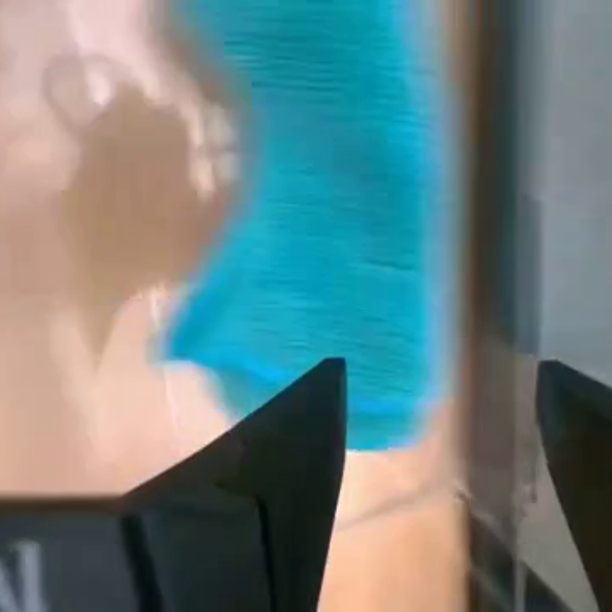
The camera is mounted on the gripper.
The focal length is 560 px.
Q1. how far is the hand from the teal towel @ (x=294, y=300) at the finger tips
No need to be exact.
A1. 10 centimetres

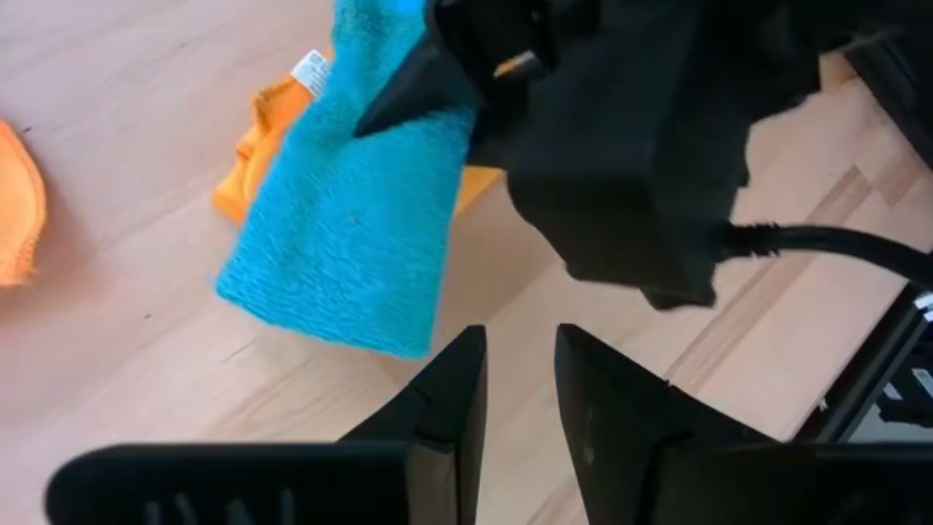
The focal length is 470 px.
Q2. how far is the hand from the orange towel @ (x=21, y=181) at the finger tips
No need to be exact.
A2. 24 centimetres

